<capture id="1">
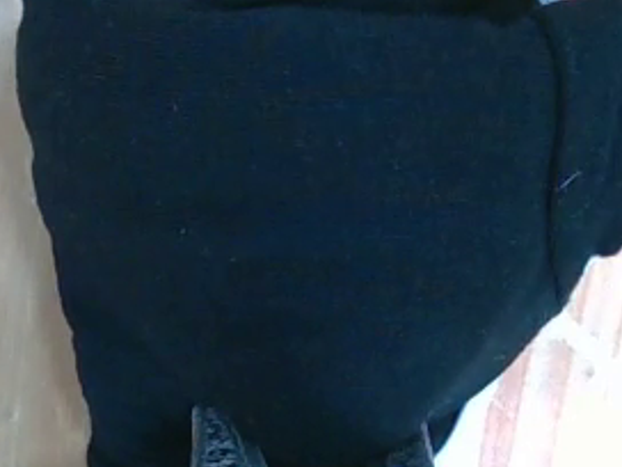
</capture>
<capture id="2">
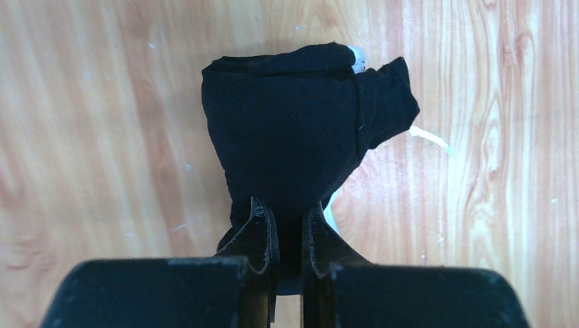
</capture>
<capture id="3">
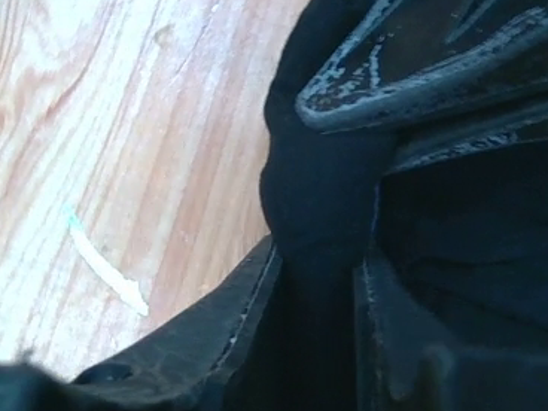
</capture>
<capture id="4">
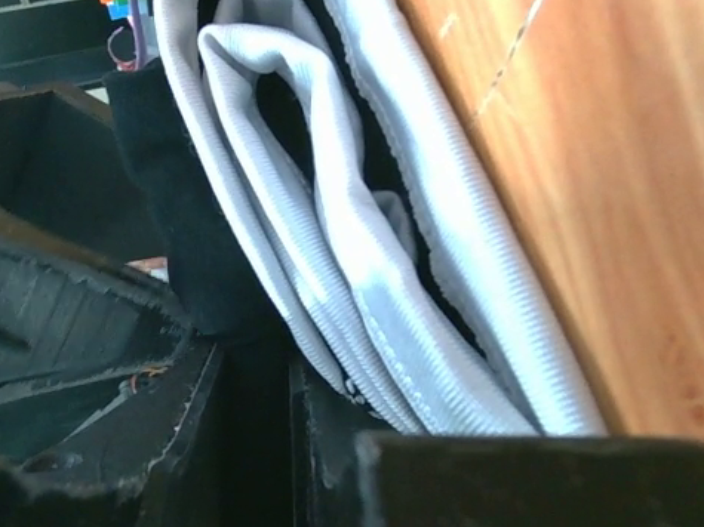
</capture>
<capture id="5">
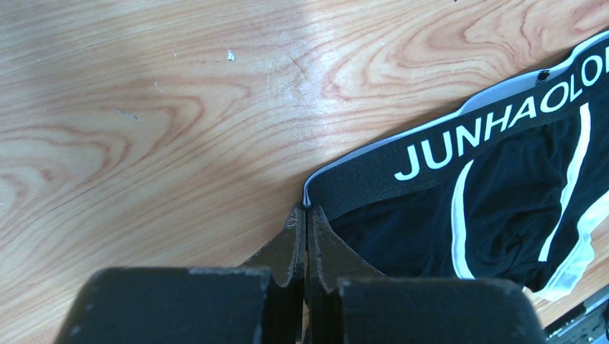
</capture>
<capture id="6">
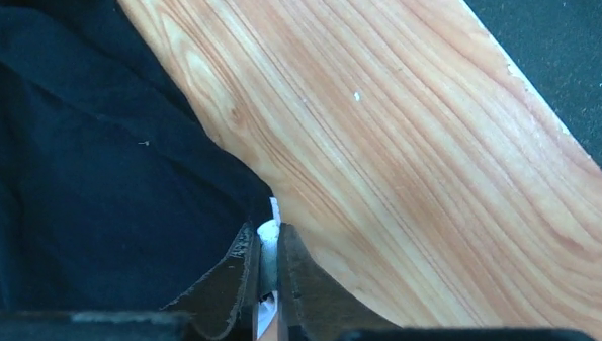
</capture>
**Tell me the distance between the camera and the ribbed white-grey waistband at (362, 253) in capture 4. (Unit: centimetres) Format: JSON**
{"value_cm": 8.1}

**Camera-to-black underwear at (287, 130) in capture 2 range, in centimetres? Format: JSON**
{"value_cm": 10.6}

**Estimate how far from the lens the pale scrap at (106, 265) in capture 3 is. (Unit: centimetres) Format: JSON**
{"value_cm": 17.0}

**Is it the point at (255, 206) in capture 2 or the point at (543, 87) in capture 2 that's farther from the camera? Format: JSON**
{"value": "point at (543, 87) in capture 2"}

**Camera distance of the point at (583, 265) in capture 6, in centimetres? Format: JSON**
{"value_cm": 12.9}

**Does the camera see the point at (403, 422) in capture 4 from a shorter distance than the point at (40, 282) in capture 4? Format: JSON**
{"value": true}

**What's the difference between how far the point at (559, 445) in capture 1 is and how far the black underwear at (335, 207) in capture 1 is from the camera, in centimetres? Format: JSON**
{"value_cm": 8.0}

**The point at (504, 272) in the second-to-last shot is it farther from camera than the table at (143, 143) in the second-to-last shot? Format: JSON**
{"value": true}

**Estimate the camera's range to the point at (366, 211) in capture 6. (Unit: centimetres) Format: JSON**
{"value_cm": 14.4}

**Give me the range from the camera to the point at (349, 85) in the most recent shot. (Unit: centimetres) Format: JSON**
{"value_cm": 13.6}

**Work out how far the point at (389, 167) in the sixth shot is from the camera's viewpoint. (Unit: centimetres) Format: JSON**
{"value_cm": 13.8}

